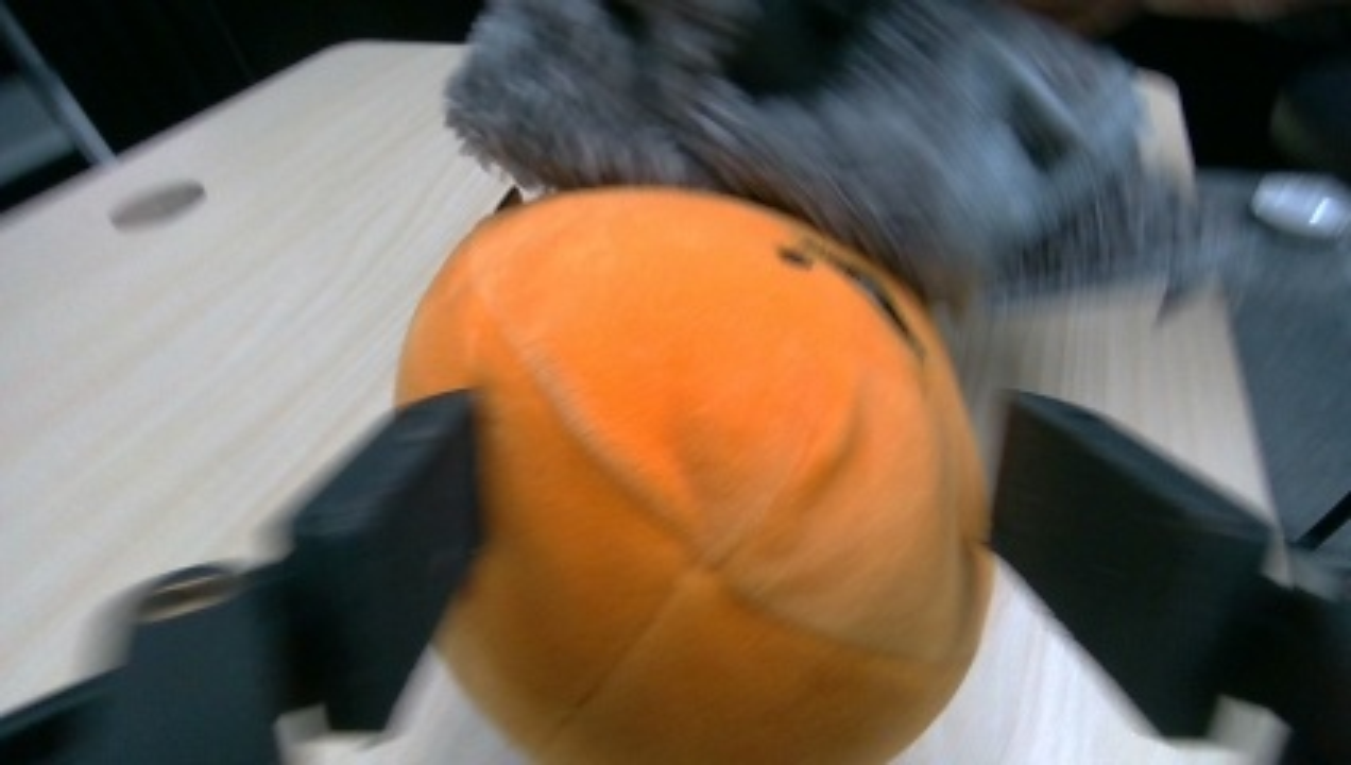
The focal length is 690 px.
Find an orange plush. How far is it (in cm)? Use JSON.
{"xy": [718, 604], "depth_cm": 7.8}
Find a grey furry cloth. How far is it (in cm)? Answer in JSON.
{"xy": [951, 151], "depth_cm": 12.1}
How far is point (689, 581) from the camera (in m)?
0.08
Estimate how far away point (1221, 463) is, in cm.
20.2
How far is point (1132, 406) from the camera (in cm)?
22.0
